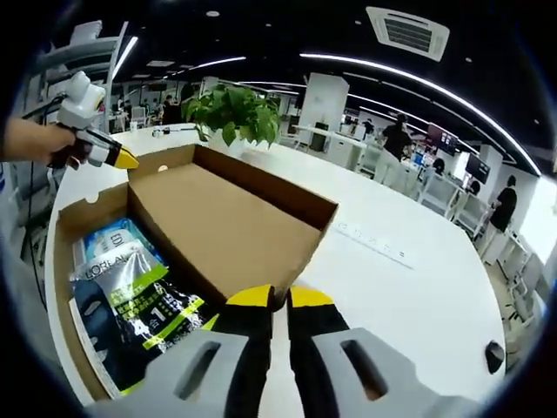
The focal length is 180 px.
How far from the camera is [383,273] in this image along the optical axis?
0.29 m

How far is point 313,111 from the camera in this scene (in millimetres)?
5071

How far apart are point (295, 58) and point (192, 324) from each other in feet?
18.06

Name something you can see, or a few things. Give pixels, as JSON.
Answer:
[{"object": "brown cardboard shoe box", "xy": [62, 261]}]

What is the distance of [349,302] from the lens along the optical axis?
233mm

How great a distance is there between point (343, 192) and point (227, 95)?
50.0 centimetres

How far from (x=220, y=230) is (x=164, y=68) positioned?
6.98m

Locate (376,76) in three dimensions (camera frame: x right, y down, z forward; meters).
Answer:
(2.500, -3.339, 3.366)

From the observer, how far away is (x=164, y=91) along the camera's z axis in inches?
174.44

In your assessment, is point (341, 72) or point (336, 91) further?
point (336, 91)

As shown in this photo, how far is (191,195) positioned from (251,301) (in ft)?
0.65

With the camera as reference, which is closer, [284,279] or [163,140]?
[284,279]

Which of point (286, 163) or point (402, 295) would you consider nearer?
point (402, 295)

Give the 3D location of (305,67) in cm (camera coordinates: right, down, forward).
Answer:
(80.0, -418.8, 437.8)

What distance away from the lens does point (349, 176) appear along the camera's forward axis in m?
0.81

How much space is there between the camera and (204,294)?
142 mm

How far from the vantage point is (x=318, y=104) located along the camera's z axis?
4.95 meters

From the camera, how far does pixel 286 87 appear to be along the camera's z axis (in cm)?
527.9
